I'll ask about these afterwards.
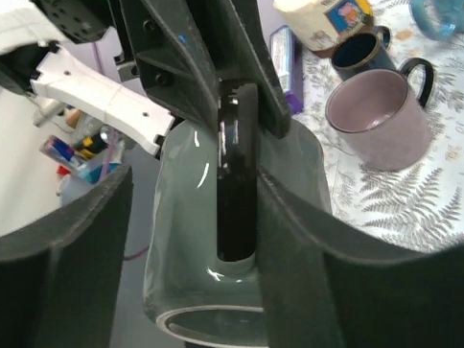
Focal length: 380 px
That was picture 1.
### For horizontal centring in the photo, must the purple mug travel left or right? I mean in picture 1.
Left

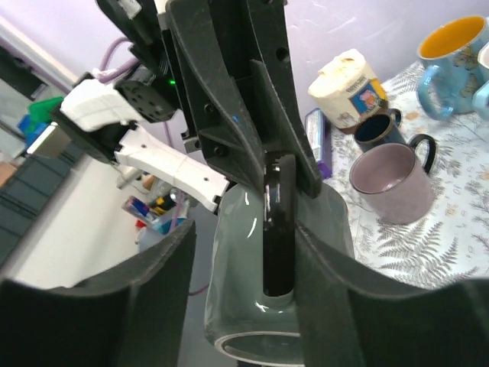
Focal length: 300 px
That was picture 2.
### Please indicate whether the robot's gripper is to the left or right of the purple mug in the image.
Left

